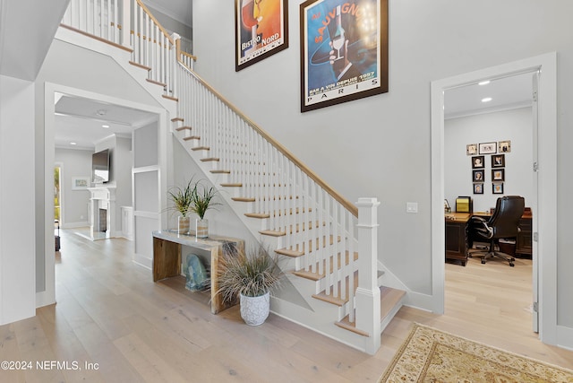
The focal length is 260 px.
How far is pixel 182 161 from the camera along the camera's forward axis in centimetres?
392

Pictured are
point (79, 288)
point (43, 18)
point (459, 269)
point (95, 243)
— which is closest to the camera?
point (43, 18)

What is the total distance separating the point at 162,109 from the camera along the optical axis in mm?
3908

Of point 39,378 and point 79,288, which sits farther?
point 79,288

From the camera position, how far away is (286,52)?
3.88 metres

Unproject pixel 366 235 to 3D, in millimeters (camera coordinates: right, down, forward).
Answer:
(620, 339, 1996)

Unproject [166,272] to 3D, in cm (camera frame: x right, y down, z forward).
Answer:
(-173, 116, 372)

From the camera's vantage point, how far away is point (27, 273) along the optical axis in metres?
2.53

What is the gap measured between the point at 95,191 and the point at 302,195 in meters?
7.71

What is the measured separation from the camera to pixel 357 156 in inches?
125

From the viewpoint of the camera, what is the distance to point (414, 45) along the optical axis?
2.75m

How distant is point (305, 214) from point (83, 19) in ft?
12.2

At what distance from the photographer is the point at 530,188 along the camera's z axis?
16.2 ft

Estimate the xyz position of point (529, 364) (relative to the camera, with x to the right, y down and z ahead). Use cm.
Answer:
(174, 124, 185)

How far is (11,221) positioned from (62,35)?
217 cm

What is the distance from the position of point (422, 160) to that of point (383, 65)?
3.83 ft

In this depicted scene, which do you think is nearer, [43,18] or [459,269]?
[43,18]

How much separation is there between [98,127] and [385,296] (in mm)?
7177

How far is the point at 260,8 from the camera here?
4160 mm

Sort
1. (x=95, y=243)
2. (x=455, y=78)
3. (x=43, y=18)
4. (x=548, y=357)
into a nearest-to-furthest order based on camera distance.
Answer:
(x=43, y=18), (x=548, y=357), (x=455, y=78), (x=95, y=243)

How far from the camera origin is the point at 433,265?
104 inches

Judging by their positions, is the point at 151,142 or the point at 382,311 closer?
the point at 382,311

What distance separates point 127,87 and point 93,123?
3.26 metres
